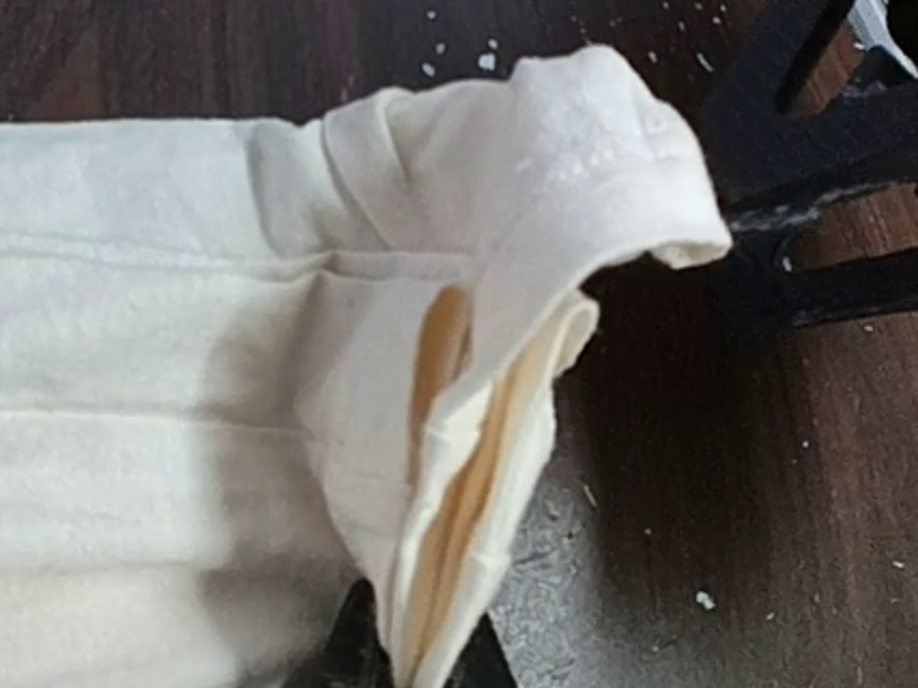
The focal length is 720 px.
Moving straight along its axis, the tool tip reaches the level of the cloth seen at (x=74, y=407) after 1.1 cm.
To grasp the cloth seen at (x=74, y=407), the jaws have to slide left.
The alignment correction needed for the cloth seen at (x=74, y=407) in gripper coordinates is 4.8 cm to the left and 2.8 cm up.
